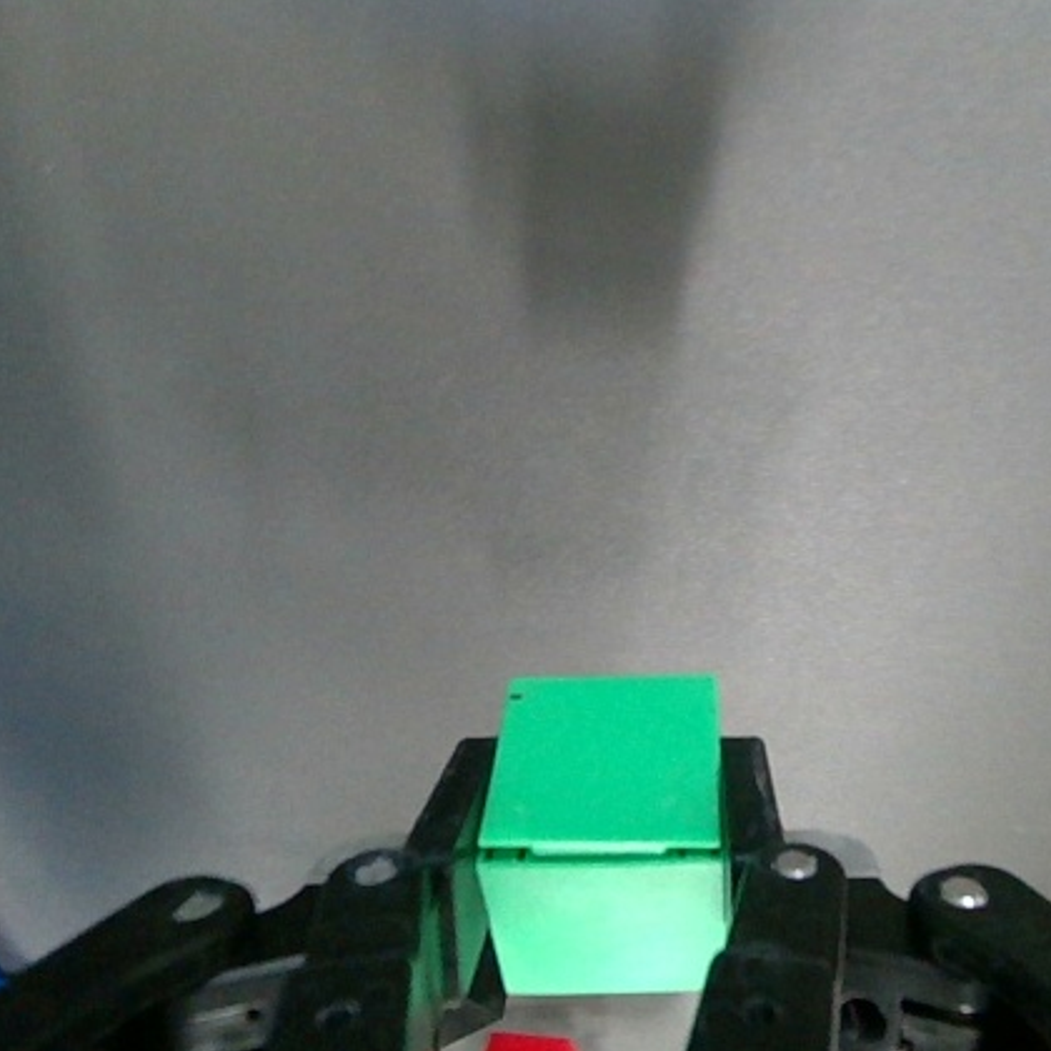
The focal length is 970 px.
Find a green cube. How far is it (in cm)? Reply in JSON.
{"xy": [601, 864], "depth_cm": 12.9}
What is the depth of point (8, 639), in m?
0.292
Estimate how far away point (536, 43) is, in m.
0.190
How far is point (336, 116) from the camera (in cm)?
20.0
